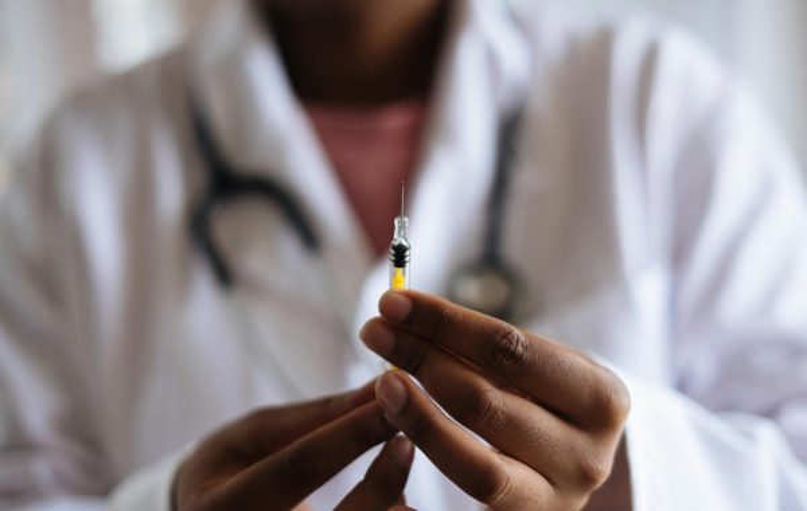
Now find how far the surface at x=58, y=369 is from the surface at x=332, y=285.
7.8 inches
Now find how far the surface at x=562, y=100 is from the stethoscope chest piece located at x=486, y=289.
6.1 inches
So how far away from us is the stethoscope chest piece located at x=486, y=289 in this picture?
28.5 inches
